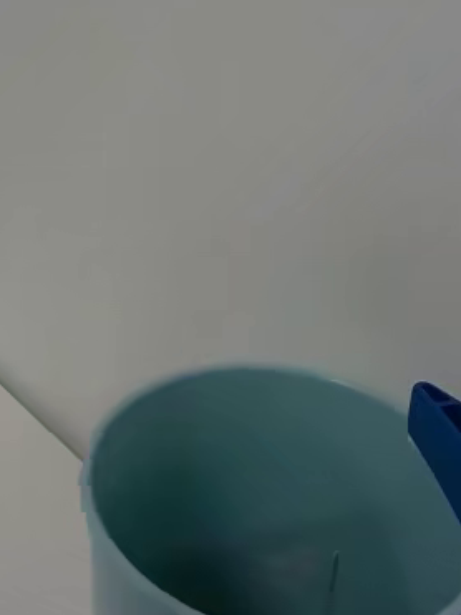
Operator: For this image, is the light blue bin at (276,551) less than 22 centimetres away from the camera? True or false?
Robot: false
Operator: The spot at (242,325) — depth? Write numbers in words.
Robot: forty-two centimetres
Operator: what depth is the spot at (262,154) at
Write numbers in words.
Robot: thirty-seven centimetres
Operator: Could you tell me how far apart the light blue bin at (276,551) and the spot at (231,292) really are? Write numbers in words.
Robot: fifteen centimetres
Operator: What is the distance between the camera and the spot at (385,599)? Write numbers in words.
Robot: thirty-five centimetres
